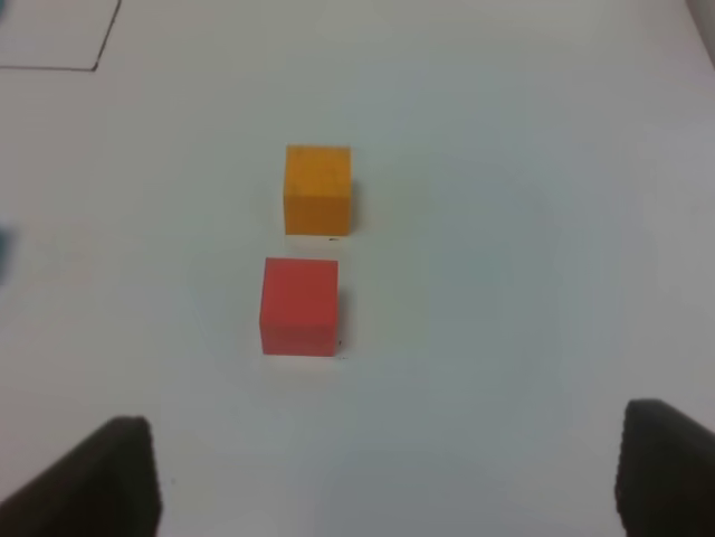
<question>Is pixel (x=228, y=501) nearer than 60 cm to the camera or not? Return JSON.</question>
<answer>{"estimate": true}</answer>
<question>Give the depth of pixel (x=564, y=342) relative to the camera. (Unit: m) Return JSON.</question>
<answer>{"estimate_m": 0.408}</answer>
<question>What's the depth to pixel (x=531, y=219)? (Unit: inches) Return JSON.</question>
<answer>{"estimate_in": 18.4}</answer>
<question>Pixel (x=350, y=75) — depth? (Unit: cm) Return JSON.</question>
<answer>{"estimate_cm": 54.9}</answer>
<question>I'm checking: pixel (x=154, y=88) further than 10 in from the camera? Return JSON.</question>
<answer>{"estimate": true}</answer>
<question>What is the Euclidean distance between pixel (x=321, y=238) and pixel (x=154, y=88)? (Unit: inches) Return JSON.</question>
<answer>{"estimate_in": 7.5}</answer>
